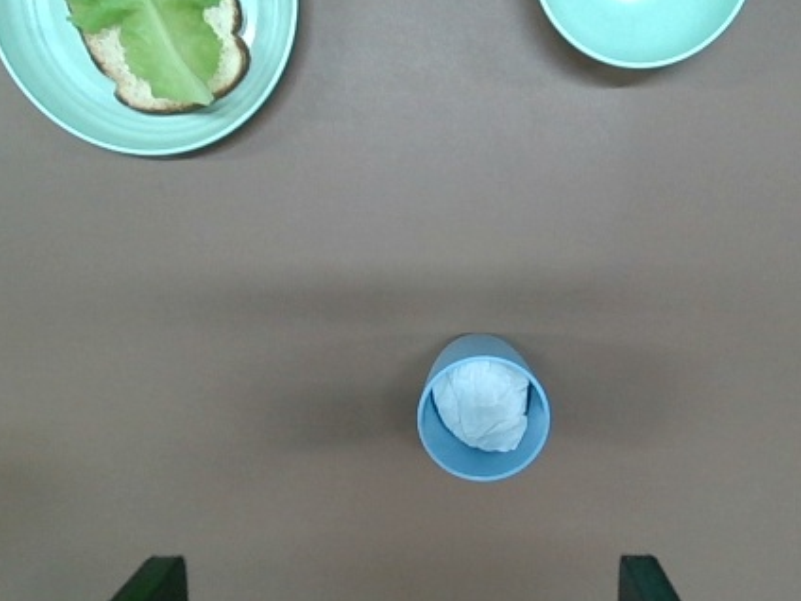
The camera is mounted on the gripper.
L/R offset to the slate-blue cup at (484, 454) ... 31 mm right
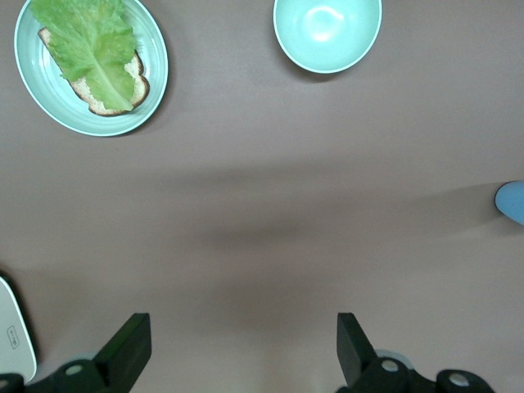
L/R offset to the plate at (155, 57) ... 141 mm left
